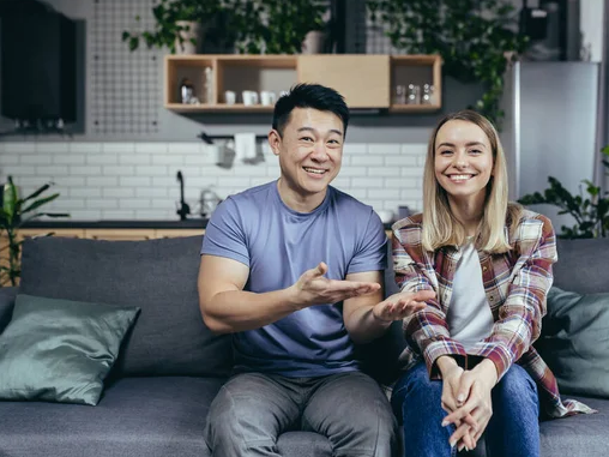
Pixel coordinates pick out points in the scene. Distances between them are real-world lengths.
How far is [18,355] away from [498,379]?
4.43 ft

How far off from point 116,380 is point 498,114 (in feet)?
11.0

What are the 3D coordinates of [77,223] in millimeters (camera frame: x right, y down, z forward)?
(-1464, -31, 4354)

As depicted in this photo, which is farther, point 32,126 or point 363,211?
point 32,126

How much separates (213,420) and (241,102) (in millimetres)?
3755

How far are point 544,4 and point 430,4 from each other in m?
0.85

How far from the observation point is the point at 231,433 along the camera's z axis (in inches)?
60.6

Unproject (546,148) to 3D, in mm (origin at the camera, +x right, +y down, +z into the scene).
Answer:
(1529, -509, 4176)

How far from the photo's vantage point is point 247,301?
5.32 feet

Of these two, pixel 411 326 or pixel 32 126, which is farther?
pixel 32 126

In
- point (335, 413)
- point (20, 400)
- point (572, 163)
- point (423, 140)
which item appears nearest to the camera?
point (335, 413)

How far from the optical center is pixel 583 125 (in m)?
4.14

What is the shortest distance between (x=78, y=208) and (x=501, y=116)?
3184 mm

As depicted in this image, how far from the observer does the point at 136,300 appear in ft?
7.28

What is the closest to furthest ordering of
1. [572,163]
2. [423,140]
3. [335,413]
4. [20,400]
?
[335,413], [20,400], [572,163], [423,140]

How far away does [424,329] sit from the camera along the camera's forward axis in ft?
5.59

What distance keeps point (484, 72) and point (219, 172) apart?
6.79 ft

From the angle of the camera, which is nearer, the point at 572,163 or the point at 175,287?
the point at 175,287

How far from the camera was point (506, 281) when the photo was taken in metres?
1.80

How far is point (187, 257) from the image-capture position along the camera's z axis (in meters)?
2.26

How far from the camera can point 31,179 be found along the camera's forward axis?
16.9 ft

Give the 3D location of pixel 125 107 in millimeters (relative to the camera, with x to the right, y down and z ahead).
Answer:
(-1358, -919, 5104)

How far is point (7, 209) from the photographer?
10.2ft
